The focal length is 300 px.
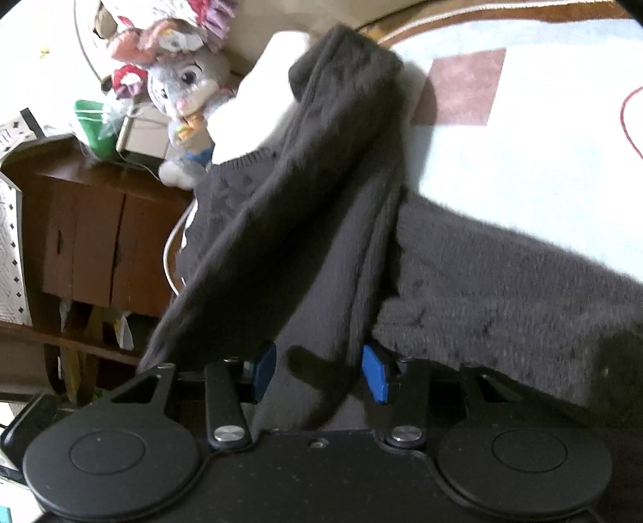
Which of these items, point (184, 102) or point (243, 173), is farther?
point (184, 102)

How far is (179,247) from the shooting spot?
682 millimetres

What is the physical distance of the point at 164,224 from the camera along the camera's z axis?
0.681m

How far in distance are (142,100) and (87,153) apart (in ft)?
0.799

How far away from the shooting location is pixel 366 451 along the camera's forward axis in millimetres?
53

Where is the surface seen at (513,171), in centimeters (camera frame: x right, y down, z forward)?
(9.8, -5.4, 11.8)

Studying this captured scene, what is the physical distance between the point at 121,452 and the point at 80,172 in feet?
2.873

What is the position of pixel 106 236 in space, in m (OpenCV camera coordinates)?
(-0.537, -0.115, 0.630)

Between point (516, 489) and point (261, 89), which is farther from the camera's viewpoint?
point (261, 89)

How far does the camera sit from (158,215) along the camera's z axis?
2.183 ft

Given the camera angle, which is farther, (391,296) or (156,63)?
(156,63)

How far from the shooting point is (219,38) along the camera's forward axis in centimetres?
41.6

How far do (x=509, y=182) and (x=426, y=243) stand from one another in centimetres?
5.5

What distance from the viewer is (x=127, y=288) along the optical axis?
0.717 m

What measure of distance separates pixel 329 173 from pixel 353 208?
2.5 centimetres

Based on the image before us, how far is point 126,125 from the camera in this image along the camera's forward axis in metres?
0.694

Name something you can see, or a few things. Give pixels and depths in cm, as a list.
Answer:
- brown wooden cabinet [93, 233]: 60.9 cm
- sweater [502, 290]: 10.9 cm
- pale bedsheet [522, 153]: 11.3 cm

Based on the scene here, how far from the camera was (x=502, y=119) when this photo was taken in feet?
0.403
